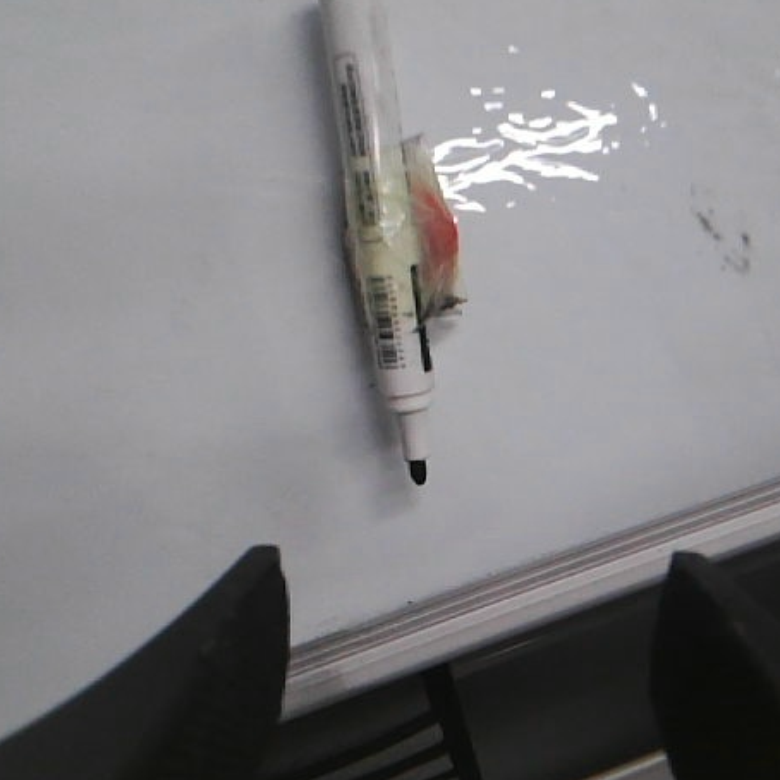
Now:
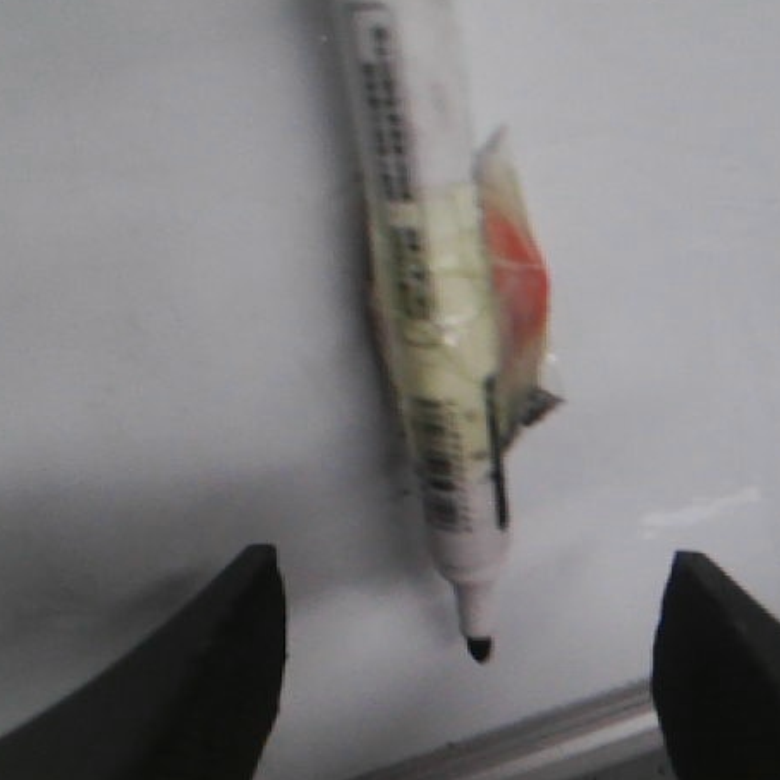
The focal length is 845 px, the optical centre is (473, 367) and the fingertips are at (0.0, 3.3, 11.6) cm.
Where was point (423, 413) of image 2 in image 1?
[373, 287]
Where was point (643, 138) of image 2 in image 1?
[511, 150]
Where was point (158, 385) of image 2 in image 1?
[216, 301]
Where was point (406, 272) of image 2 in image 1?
[363, 197]
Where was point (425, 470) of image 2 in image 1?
[376, 328]
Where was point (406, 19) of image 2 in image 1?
[363, 60]
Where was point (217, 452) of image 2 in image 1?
[251, 349]
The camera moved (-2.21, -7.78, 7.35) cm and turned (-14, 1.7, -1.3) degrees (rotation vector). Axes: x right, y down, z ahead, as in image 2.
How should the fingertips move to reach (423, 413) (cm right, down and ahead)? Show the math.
In image 1: (373, 287)
Lens distortion: small
Without the rotation = (373, 287) rotated by (14, -1.7, 1.3) degrees = (345, 66)
Parallax in y = 66 − 413 = -347 px
Pixels from centre = 66 − 367 = -301 px
Depth = (focal length × move down − pixels from centre × move ahead) / parallax = (845 × (-7.78) − (-301) × 7.35) / (-347) = (-6574.1 − (-2212.35)) / (-347) = -4361.75 / (-347) = 12.6 cm
Right of the camera = (x − centre x) × depth / focal length = (423 − 473) × 12.6 / 845 = -0.7 cm
Down from the camera = (y − centre y) × depth / focal length = (413 − 367) × 12.6 / 845 = 0.7 cm
From the fingertips = (right, down, depth) − fingertips = (-0.7, 0.7, 12.6) − (0.0, 3.3, 11.6) = (-0.7, -2.6, 1.0) cm
Between the fingers? no
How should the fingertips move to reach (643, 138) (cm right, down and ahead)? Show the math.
In image 1: (511, 150)
Lens distortion: small
Without the rotation = (511, 150) rotated by (14, -1.7, 1.3) degrees = (496, -89)
Parallax in y = -89 − 138 = -227 px
Pixels from centre = -89 − 367 = -456 px
Depth = (focal length × move down − pixels from centre × move ahead) / parallax = (845 × (-7.78) − (-456) × 7.35) / (-227) = (-6574.1 − (-3351.6)) / (-227) = -3222.5 / (-227) = 14.2 cm
Right of the camera = (x − centre x) × depth / focal length = (643 − 473) × 14.2 / 845 = 2.9 cm
Down from the camera = (y − centre y) × depth / focal length = (138 − 367) × 14.2 / 845 = -3.8 cm
From the fingertips = (right, down, depth) − fingertips = (2.9, -3.8, 14.2) − (0.0, 3.3, 11.6) = (2.9, -7.1, 2.6) cm
Between the fingers? no
